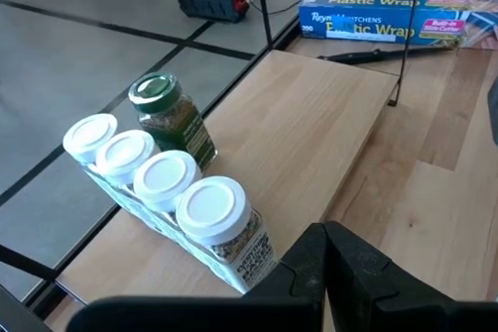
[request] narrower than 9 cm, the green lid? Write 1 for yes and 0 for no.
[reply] 1
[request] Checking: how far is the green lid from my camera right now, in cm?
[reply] about 28 cm
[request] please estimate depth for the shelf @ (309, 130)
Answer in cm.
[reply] about 38 cm
